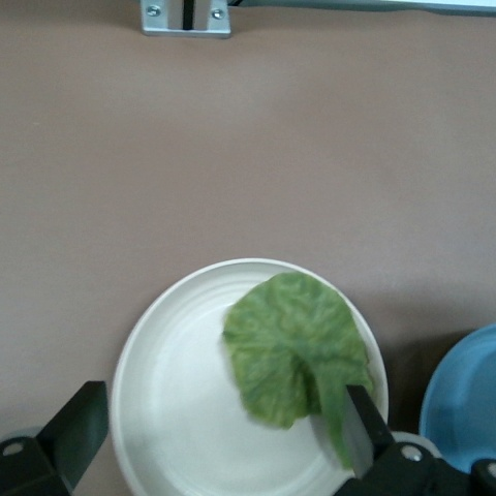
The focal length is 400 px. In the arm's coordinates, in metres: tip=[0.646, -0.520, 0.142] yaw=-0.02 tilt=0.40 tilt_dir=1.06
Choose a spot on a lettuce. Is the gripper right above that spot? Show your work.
Lettuce: pixel (299, 349)
Going straight down, the gripper lands at: (201, 385)
Offset right in the picture: about 0.074 m
Offset up in the picture: about 0.025 m
Picture right, in the arm's axes = (cos(yaw), sin(yaw)) = (cos(-0.02), sin(-0.02)) = (1.000, -0.020)
Picture up, in the arm's axes = (-sin(yaw), cos(yaw)) = (0.020, 1.000)
Move = offset right * picture right + offset up * picture up = 0.074 * (1.000, -0.020) + 0.025 * (0.020, 1.000) = (0.074, 0.024) m
Goal = tip + move = (0.646, -0.520) + (0.074, 0.024) = (0.720, -0.496) m
Distance to move = sqrt(0.074^2 + 0.024^2) = 0.078 m
Lined up (within 0.02 m)? 0.078 >= 0.02, so no
